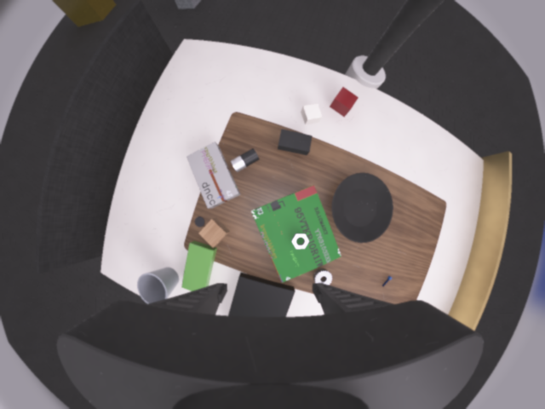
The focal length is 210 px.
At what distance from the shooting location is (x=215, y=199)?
14.81 inches

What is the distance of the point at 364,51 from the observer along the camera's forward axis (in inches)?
51.85

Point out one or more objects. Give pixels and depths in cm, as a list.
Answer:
- cube (214, 232): 37.2 cm
- block (198, 266): 37.7 cm
- box (291, 222): 37.9 cm
- nut (303, 244): 36.9 cm
- battery (244, 160): 38.7 cm
- gear (322, 273): 39.3 cm

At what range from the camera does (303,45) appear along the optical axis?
130.3 cm

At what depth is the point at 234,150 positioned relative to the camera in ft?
1.354

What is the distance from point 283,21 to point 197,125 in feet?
5.362

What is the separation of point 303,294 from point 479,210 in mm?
587

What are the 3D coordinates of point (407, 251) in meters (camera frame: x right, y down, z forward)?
(0.315, 0.110, 0.419)

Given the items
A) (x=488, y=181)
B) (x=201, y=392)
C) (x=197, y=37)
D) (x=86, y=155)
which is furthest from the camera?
(x=197, y=37)

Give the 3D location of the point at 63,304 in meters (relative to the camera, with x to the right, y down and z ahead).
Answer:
(-2.093, 1.002, 1.210)

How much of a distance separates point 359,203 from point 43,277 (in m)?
2.854

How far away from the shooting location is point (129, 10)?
10.31 inches

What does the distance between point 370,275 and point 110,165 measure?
70.5 cm

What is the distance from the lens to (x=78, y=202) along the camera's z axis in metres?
0.365

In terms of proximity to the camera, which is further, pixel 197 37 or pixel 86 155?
pixel 197 37

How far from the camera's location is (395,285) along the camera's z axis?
0.417 metres

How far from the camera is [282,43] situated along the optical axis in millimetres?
1299

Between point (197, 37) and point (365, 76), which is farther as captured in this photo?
point (197, 37)
